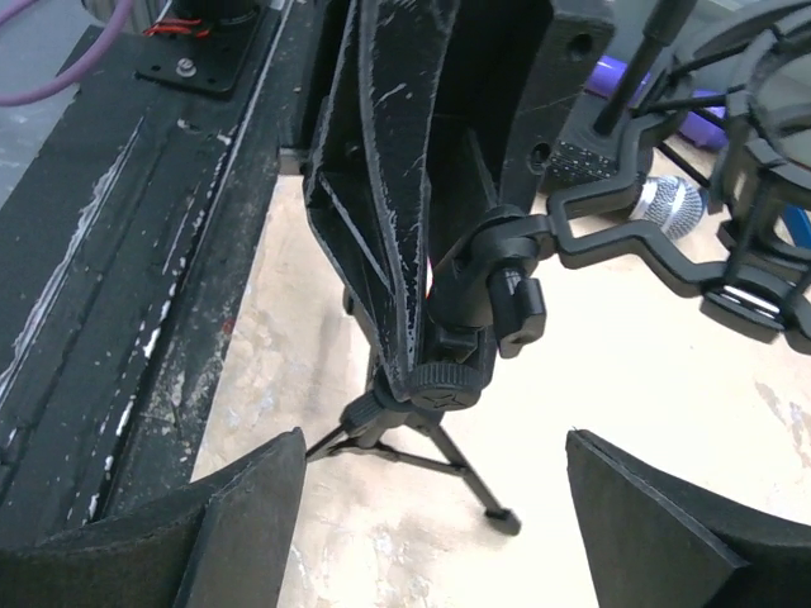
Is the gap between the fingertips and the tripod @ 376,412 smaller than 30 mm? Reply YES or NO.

NO

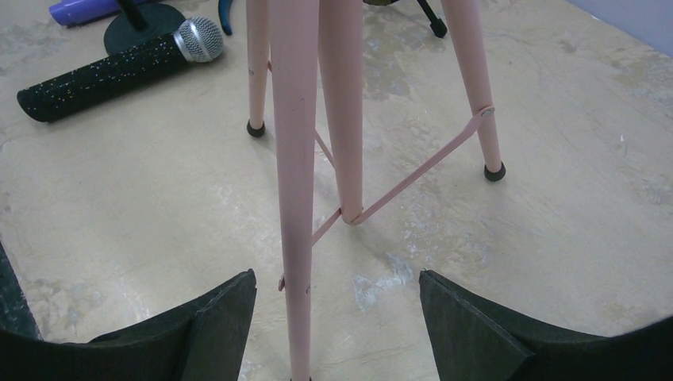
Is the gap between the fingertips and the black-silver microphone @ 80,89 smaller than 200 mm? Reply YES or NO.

NO

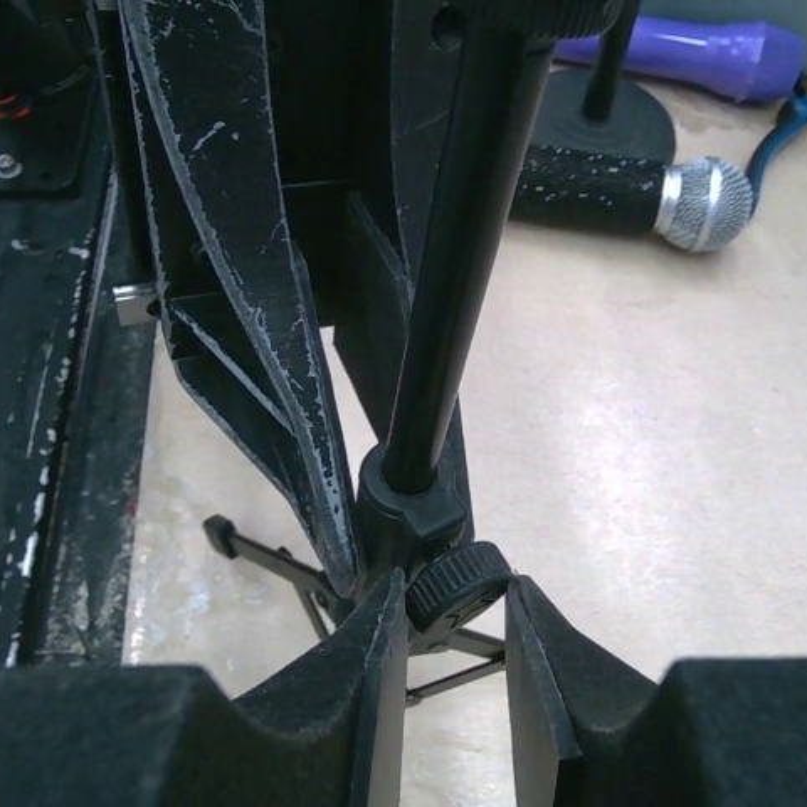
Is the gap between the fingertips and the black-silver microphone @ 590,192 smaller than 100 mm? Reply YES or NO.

NO

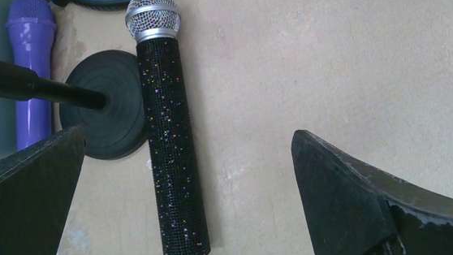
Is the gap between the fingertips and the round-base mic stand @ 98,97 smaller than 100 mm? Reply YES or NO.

NO

